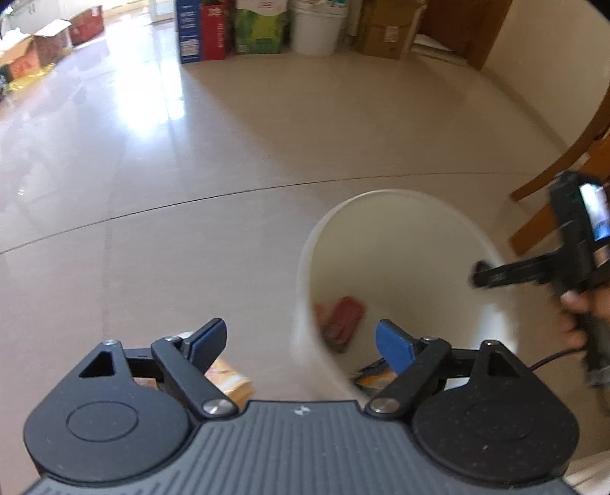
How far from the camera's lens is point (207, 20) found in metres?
0.784

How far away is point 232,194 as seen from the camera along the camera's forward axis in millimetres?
598

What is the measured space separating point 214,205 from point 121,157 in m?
0.328

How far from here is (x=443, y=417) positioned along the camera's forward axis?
52 mm

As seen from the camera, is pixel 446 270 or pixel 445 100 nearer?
pixel 446 270

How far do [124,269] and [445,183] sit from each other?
2.783ft

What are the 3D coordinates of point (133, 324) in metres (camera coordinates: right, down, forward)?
(-0.296, 0.122, 0.436)

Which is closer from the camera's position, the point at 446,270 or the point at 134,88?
the point at 446,270

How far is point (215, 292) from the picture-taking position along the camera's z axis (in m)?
0.494

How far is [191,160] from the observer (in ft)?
2.079

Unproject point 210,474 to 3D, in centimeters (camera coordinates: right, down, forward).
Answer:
(-1.7, 4.0, 3.9)

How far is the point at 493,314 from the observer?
0.953 ft

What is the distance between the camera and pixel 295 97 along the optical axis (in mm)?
832

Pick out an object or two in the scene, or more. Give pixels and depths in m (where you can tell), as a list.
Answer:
- white bucket (381, 192)
- white pail (318, 27): 0.959 m
- darker wrapper (371, 374)
- yellow-orange packet (230, 380): 0.363 m
- brown box (385, 34): 1.109 m

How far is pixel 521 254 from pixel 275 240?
2.384 ft

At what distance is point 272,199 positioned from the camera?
0.608 metres

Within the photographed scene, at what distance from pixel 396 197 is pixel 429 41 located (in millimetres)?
2233

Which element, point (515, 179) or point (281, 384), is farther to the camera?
point (515, 179)
